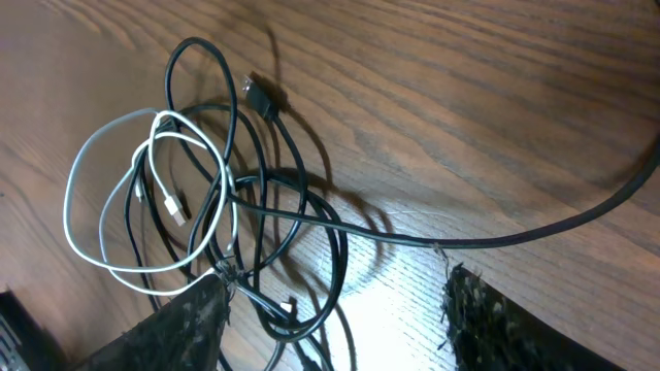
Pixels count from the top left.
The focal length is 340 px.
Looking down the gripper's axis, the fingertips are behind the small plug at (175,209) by 18.0 cm.
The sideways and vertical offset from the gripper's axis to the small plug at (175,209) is 13.2 cm to the left and 6.8 cm down.
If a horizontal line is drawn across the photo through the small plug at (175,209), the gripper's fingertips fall below it.
